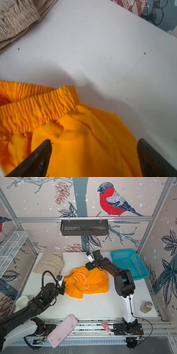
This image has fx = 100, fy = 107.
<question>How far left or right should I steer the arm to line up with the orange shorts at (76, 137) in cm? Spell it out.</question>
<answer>Two centimetres to the left.</answer>
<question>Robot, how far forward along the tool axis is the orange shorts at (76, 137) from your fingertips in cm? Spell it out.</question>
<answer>Two centimetres.</answer>
